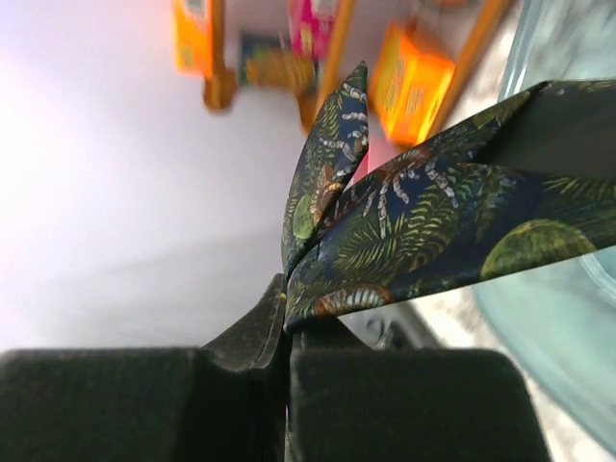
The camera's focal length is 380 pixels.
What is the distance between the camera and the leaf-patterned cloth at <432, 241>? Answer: 8.5 centimetres
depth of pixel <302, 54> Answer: 48.3 centimetres
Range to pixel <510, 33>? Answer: 37.5 centimetres
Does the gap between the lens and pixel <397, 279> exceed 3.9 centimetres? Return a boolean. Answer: true
